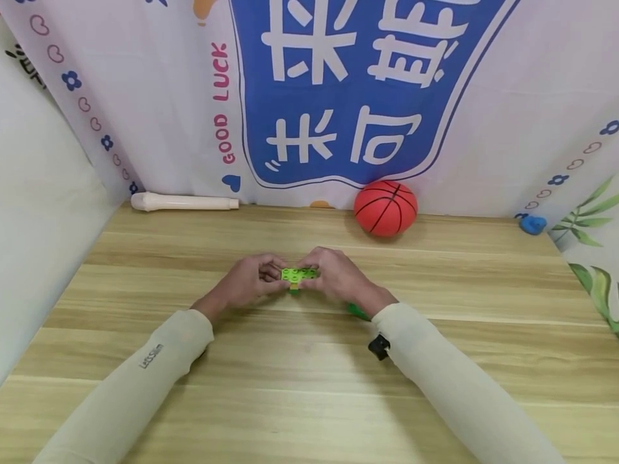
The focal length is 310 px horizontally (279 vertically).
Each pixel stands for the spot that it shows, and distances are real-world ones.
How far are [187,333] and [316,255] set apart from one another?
0.751 feet

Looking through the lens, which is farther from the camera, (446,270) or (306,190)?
(306,190)

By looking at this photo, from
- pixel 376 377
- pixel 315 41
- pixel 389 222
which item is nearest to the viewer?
pixel 315 41

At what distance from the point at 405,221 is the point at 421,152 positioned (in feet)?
0.508

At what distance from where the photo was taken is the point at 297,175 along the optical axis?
2.161 feet

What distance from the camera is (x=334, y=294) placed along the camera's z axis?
0.472m

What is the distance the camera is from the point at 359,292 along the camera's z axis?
0.451 metres

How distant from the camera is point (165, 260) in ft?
2.028

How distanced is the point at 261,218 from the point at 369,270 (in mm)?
279

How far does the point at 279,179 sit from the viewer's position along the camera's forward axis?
665 mm

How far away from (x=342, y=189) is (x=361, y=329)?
0.334 m

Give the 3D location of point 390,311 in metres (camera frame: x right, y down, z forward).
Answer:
(0.110, 0.120, 0.426)

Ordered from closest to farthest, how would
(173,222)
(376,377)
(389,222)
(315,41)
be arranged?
1. (315,41)
2. (376,377)
3. (389,222)
4. (173,222)

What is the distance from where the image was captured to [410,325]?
0.411 m

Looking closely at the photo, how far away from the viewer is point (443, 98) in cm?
53.1

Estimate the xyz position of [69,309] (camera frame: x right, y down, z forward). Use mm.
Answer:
(-421, 152, 534)

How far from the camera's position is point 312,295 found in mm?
584

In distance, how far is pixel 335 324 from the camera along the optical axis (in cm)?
55.0

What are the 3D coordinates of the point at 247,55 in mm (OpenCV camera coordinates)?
(-90, -287, 451)

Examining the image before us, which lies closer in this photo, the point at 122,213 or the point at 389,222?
the point at 389,222

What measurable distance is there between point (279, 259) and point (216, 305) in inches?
5.48

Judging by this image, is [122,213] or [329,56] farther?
[122,213]

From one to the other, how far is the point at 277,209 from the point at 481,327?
1.626ft
